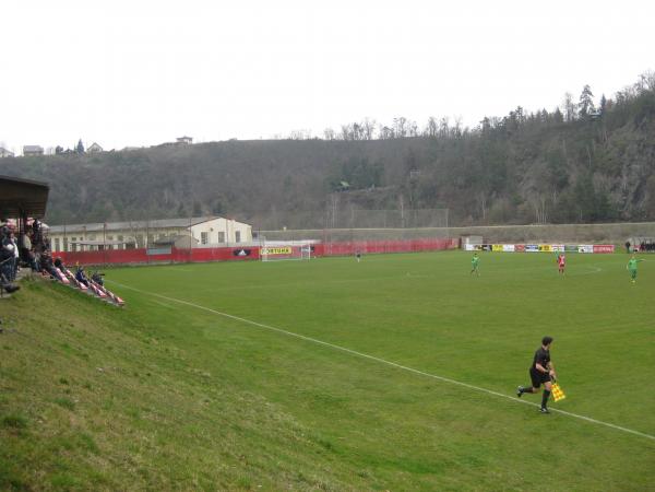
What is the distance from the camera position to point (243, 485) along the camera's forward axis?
25.0 ft

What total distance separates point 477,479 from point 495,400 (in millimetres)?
4459

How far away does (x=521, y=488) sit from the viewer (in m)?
9.88

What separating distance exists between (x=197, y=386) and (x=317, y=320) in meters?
12.9

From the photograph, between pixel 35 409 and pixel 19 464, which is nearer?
pixel 19 464

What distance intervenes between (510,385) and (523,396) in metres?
0.89

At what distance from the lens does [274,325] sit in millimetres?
25766

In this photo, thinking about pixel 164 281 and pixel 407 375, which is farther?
pixel 164 281

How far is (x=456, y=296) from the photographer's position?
33.3 m

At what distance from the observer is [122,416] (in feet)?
29.8

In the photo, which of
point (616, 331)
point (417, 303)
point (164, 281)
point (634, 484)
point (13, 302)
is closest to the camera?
point (634, 484)

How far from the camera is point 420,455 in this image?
11.2 meters

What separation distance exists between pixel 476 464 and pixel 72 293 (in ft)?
62.6

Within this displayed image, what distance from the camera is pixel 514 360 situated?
18.1 metres

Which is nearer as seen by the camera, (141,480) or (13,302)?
(141,480)

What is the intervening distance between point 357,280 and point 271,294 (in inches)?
391

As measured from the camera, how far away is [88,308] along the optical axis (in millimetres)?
23031

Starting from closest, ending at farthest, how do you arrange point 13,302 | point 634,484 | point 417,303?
1. point 634,484
2. point 13,302
3. point 417,303

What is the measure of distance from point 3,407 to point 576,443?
9642 mm

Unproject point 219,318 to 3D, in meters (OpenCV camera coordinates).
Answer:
(-4.76, 3.21, 27.95)

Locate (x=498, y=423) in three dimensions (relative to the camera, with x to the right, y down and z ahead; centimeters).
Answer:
(352, 365, 1300)

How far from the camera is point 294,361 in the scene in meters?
19.0

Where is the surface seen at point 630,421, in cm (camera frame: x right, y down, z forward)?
(606, 350, 1262)
